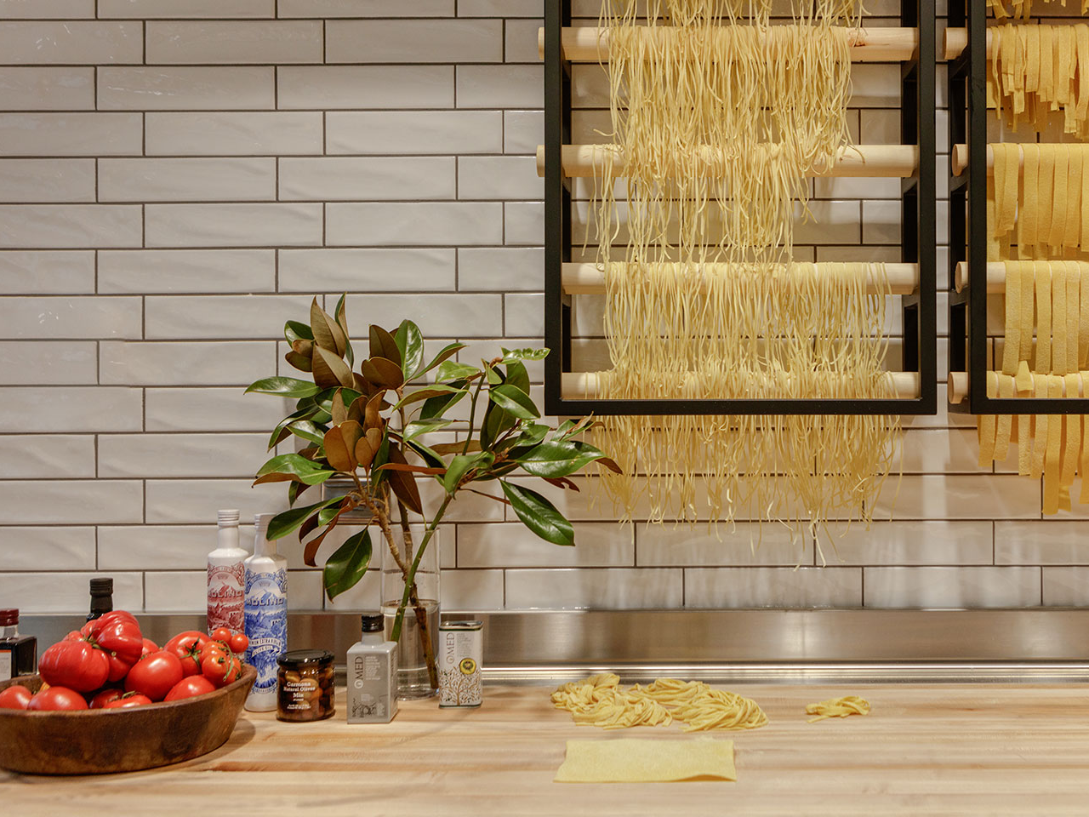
Could you tell me how long the cylindrical tin can is in the real world?
I'd put the cylindrical tin can at 11cm.
How much distance lies between the glass vase at x=415, y=614 and the ceramic bottle with blue label at x=265, y=614, point to point?
My estimate is 21cm.
The ceramic bottle with blue label at x=265, y=614, length end to end?
Best guess, 27cm.
Let's figure out how wide the glass vase at x=415, y=614 is.
Approximately 8cm.
Width of the cylindrical tin can greater than 2cm? (Y/N)
Y
Give your best guess for how wide the ceramic bottle with blue label at x=265, y=614 is.
6cm or so.
